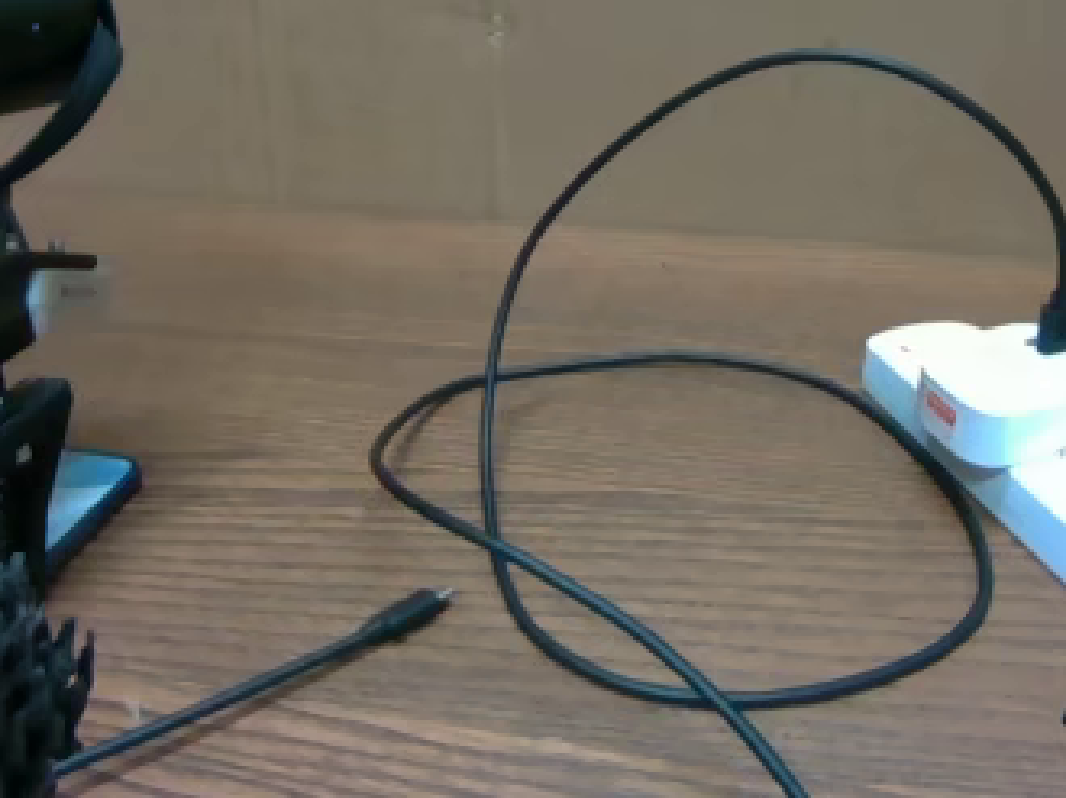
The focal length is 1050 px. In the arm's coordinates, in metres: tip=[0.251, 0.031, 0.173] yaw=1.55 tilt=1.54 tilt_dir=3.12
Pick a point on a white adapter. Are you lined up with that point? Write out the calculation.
White adapter: pixel (1006, 408)
Spot straight below the gripper: below the image
Gap right in the image: about 0.142 m
Gap up in the image: about 0.241 m
Image right, in the arm's axes = (cos(yaw), sin(yaw)) = (cos(1.55), sin(1.55)) = (0.021, 1.000)
Image up, in the arm's axes = (-sin(yaw), cos(yaw)) = (-1.000, 0.021)
Move = gap right * image right + gap up * image up = 0.142 * (0.021, 1.000) + 0.241 * (-1.000, 0.021) = (-0.238, 0.147) m
New position = tip + move = (0.251, 0.031) + (-0.238, 0.147) = (0.013, 0.178) m
Distance to move = sqrt((-0.238)^2 + 0.147^2) = 0.280 m
Lined up (within 0.02 m)? 0.280 >= 0.02, so no
